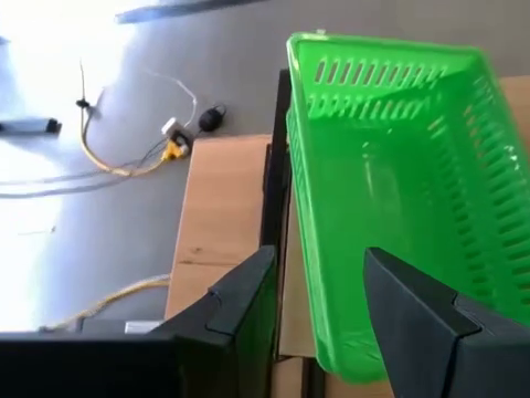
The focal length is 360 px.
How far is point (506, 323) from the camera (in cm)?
6.2
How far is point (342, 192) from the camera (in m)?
0.23
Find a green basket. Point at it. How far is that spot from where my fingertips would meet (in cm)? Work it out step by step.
Where the fingertips would meet: at (327, 264), depth: about 11.0 cm
Green basket: at (415, 181), depth: about 23.7 cm
Forward = object depth - fingertip depth = 23.7 - 11.0 = 12.7 cm
Right of the fingertips: about 7.0 cm
Down from the fingertips: about -3.3 cm
Distance = sqrt(forward^2 + right^2 + down^2) = sqrt(12.7^2 + 7.0^2 + (-3.3)^2) = 14.9 cm
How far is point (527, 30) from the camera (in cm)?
137.3
